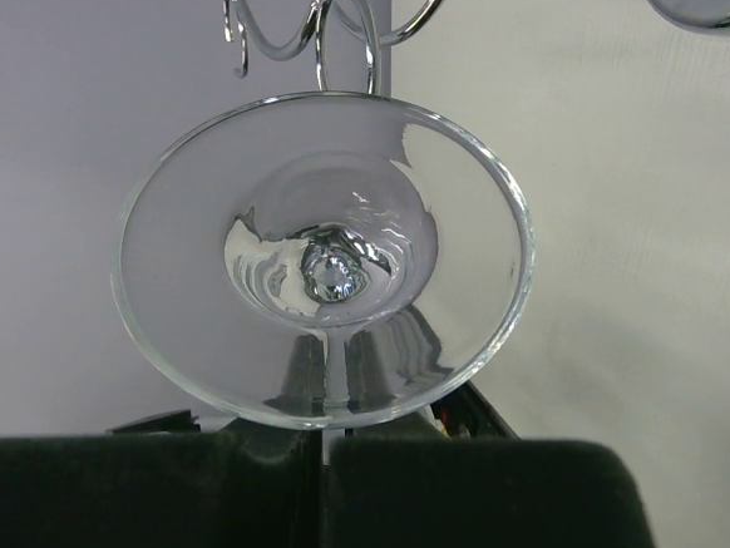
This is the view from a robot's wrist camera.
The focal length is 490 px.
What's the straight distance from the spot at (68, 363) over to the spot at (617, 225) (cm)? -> 78.3 centimetres.
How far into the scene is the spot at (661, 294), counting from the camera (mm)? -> 325 millimetres.
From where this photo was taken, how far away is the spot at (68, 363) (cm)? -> 76.1 centimetres.
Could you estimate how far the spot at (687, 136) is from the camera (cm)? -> 29.1 centimetres.
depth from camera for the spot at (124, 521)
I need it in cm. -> 3.0 centimetres.
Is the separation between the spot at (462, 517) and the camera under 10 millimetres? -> No.
